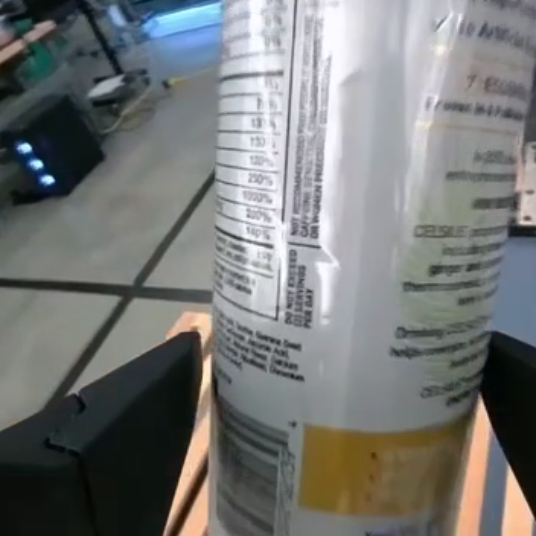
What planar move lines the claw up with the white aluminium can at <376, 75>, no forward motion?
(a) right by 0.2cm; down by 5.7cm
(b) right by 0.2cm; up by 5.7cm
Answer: b
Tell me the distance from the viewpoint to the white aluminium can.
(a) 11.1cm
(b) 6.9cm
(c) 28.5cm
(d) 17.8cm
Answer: b
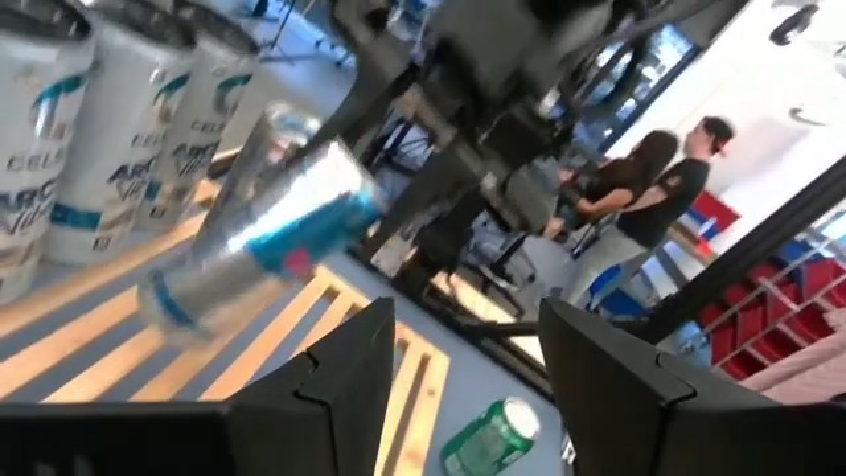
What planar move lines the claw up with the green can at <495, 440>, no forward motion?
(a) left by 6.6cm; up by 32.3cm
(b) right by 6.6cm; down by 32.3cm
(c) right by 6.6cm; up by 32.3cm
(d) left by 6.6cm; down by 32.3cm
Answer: b
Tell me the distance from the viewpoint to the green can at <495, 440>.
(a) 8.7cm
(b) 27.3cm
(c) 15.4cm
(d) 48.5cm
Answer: d
